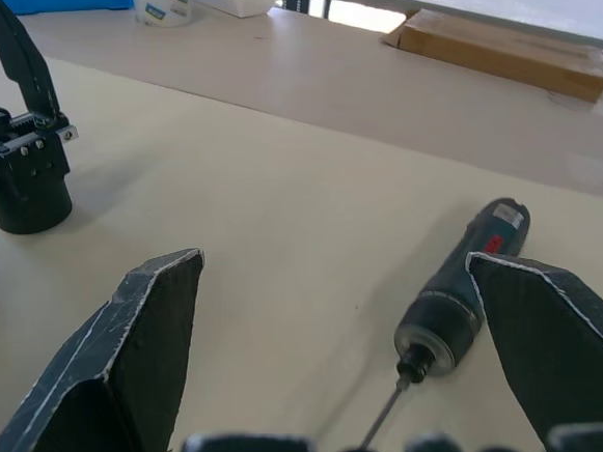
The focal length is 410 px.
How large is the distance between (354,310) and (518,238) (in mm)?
117

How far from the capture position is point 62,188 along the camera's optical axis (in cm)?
27.7

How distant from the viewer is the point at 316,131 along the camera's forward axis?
15.58 inches

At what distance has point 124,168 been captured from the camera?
1.071 ft

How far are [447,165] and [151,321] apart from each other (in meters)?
0.346

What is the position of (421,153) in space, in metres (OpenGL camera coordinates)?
(0.113, 0.068, -0.382)

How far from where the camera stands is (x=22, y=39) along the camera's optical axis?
231mm

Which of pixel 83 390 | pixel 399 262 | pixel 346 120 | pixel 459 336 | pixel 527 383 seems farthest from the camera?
pixel 346 120

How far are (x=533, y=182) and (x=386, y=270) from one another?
18.9 centimetres

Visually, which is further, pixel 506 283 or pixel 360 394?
pixel 360 394

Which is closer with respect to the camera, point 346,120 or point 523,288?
point 523,288

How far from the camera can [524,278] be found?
0.262 ft

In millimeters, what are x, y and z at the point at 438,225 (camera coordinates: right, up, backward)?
(103, 0, -307)

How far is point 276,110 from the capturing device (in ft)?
1.360

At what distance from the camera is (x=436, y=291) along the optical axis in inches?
8.60

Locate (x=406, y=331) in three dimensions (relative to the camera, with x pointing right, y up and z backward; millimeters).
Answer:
(53, -54, -209)

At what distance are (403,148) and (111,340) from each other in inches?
14.08

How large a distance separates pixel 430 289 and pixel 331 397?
7.7 centimetres

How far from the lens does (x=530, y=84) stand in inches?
21.71

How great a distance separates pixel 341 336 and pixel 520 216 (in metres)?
0.146

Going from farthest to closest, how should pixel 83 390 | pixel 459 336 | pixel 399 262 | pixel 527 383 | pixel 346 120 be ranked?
1. pixel 346 120
2. pixel 399 262
3. pixel 459 336
4. pixel 527 383
5. pixel 83 390

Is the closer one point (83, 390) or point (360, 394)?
point (83, 390)

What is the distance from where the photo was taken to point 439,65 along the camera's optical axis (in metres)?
0.589
